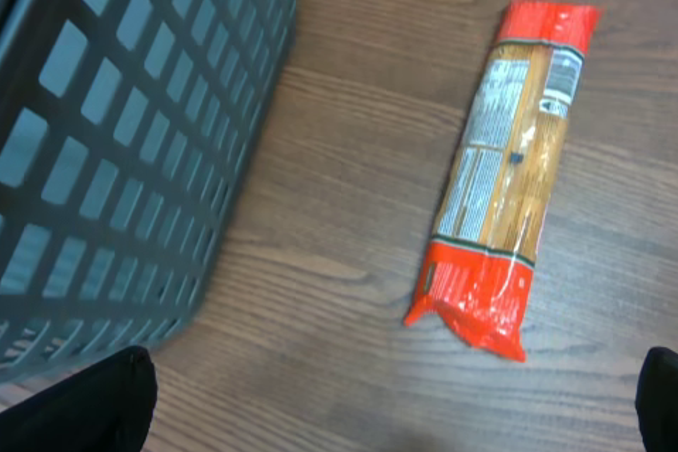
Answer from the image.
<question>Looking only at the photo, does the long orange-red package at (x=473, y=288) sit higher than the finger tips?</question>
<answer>Yes.</answer>
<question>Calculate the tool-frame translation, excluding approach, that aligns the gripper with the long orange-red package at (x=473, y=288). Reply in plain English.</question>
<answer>In the gripper frame, pointing the fingers straight at the long orange-red package at (x=473, y=288) calls for a shift of 6.0 cm to the right and 12.0 cm down.</answer>
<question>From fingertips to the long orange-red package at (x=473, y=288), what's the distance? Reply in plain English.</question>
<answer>Distance from the claw tips to the long orange-red package at (x=473, y=288) is estimated at 23.8 cm.</answer>
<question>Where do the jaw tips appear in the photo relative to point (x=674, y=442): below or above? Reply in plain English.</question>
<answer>In the photo, the jaw tips are above point (x=674, y=442).</answer>
